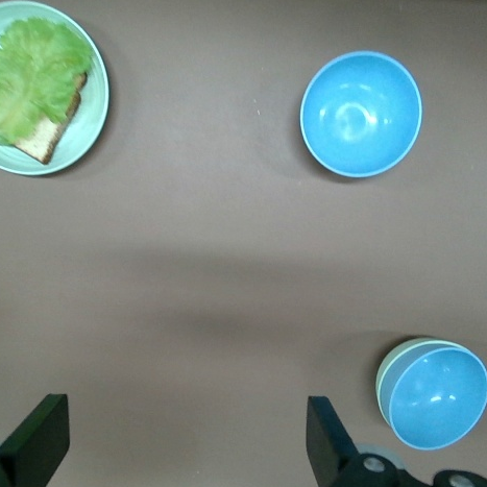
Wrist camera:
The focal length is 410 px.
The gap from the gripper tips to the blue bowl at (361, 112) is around 17.5 inches.
